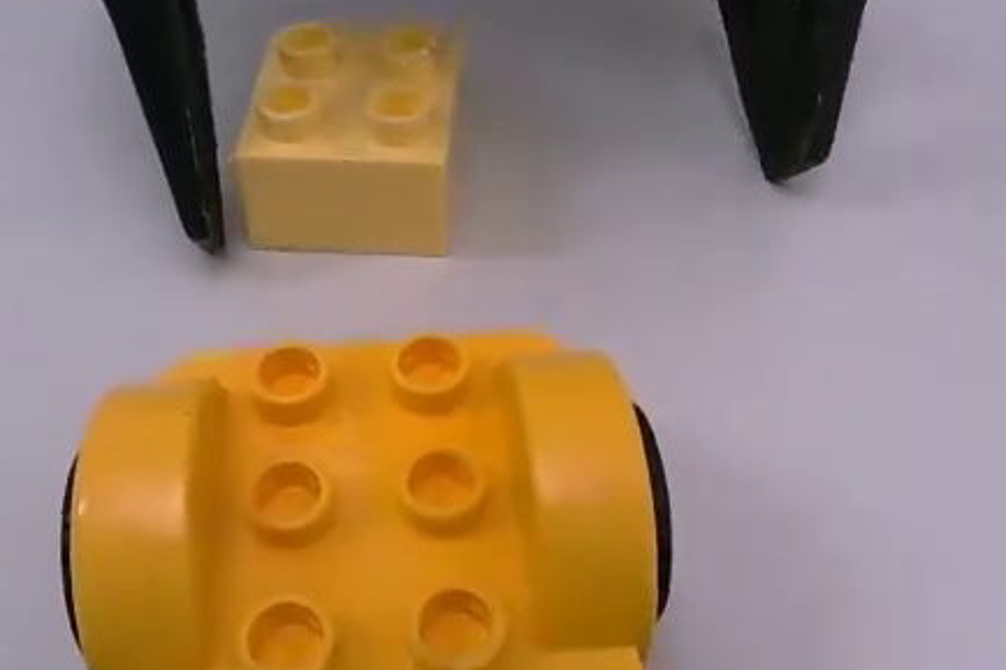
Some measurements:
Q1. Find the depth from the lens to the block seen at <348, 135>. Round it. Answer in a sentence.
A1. In this image, the depth of the block seen at <348, 135> is roughly 5 inches.

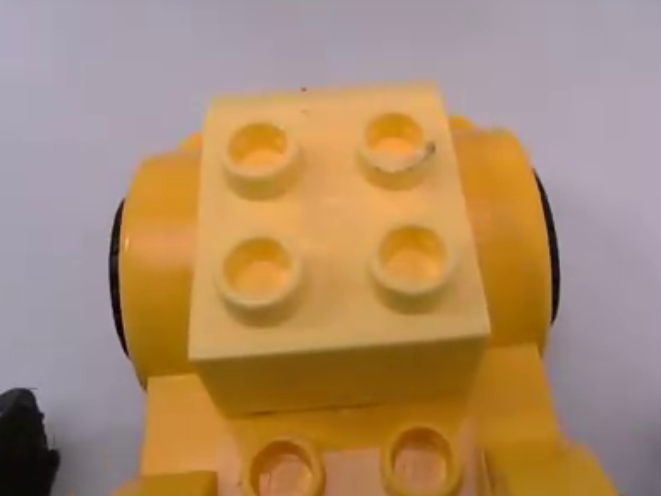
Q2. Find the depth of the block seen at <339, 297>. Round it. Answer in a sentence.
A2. In this image, the depth of the block seen at <339, 297> is roughly 3 inches.

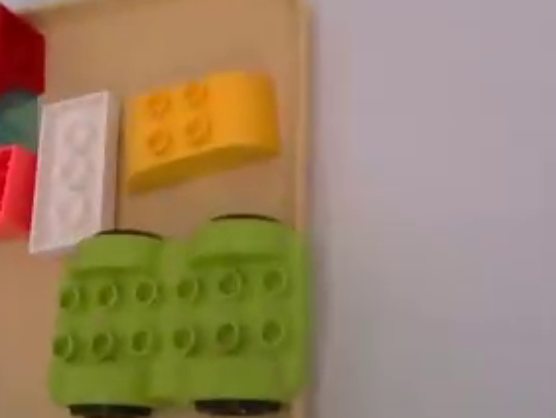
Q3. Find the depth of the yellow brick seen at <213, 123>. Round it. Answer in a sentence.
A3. In this image, the depth of the yellow brick seen at <213, 123> is roughly 11 inches.

